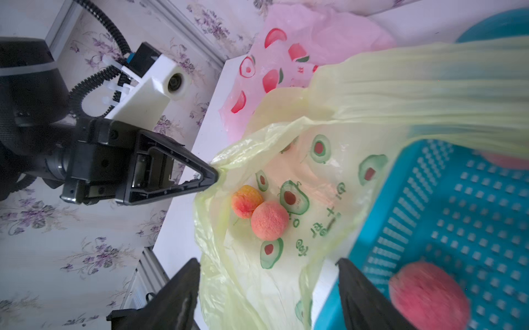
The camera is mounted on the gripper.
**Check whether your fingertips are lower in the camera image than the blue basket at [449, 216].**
Yes.

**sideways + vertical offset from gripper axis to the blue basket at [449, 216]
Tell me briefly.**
It's 219 millimetres right and 64 millimetres down.

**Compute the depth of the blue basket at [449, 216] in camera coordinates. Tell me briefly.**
The depth of the blue basket at [449, 216] is 223 millimetres.

